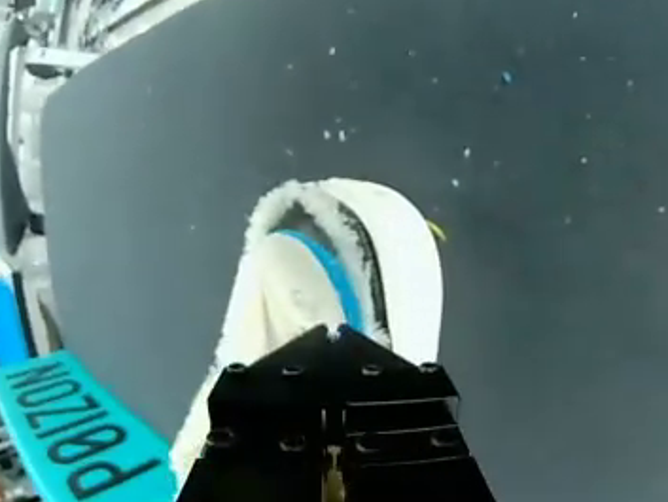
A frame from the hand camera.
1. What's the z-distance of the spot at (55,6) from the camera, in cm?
195.6 centimeters
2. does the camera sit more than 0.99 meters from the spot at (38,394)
no
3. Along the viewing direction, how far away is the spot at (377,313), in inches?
5.2 inches
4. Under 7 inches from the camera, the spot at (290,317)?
yes
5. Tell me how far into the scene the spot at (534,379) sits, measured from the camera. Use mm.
158 millimeters
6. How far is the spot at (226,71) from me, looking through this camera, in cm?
22.8 centimeters
